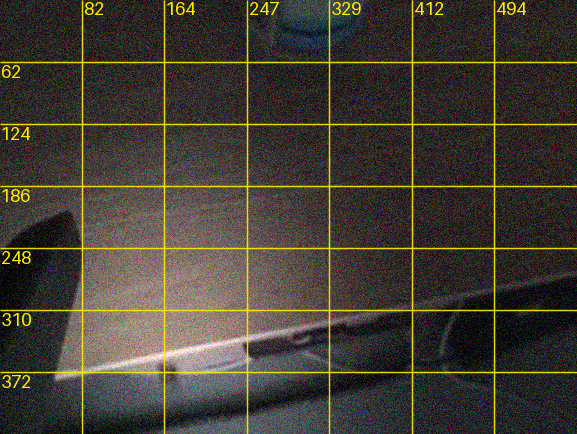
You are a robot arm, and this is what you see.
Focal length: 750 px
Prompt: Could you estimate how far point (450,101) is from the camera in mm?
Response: 362 mm

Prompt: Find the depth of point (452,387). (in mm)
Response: 1057 mm

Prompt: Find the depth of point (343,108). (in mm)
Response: 358 mm

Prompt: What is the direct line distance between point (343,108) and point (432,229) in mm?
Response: 72 mm

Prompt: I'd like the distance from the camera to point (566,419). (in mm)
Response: 1058 mm

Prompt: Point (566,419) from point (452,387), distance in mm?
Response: 179 mm

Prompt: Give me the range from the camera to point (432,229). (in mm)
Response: 346 mm

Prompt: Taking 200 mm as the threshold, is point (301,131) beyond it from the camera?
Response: yes

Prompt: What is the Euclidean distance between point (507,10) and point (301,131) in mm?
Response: 123 mm

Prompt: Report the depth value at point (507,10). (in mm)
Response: 375 mm

